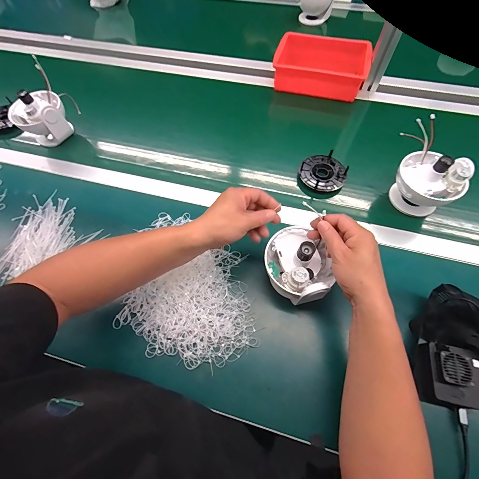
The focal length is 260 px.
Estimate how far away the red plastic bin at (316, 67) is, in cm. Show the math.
Edge pixels: (273, 58), (369, 72)
Actual size ≈ 27.2 cm
Size in the image = √((369 - 273)² + (72 - 58)²) = 97 px
Distance from the camera = focal length · actual size / size in the image = 260 · 27.2 / 97 = 72.9 cm
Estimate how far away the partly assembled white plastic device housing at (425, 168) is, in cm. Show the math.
Edge pixels: (401, 212), (468, 157)
Actual size ≈ 17.3 cm
Size in the image = √((468 - 401)² + (212 - 157)²) = 87 px
Distance from the camera = focal length · actual size / size in the image = 260 · 17.3 / 87 = 51.7 cm
